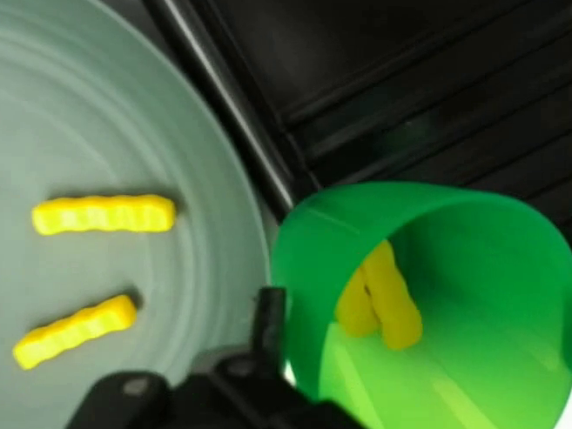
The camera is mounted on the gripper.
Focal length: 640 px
**How much further away from here is the spot at pixel (11, 157) than the green cup at (469, 380)?
[1] 0.080 metres [2] 0.037 metres**
[1] 0.080 metres

**Who is nearer to the camera, the spot at pixel (262, 202) or the spot at pixel (505, 253)?
[1] the spot at pixel (505, 253) [2] the spot at pixel (262, 202)**
[1] the spot at pixel (505, 253)

**Depth reading at the spot at pixel (266, 50)?
[1] 0.149 metres [2] 0.245 metres**
[2] 0.245 metres

**How far away from the viewer does the spot at pixel (391, 30) sit?
[1] 0.596 metres [2] 0.378 metres [3] 0.240 metres**
[3] 0.240 metres

**Find out if the spot at pixel (455, 246) is farther than 0.35 metres from the camera
[1] No [2] Yes**
[1] No

